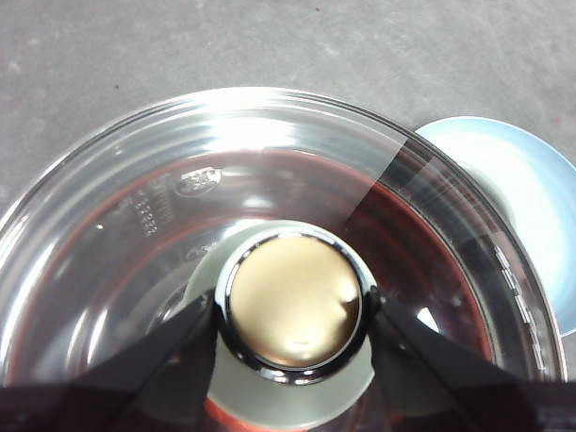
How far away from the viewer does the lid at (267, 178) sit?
22.0 cm.

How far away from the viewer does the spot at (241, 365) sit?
12.8 cm.

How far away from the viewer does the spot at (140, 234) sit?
21.5 cm.

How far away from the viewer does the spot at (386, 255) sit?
21.7 cm.

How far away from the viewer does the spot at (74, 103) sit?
36.9 cm.

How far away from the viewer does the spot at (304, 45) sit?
43.2 cm.

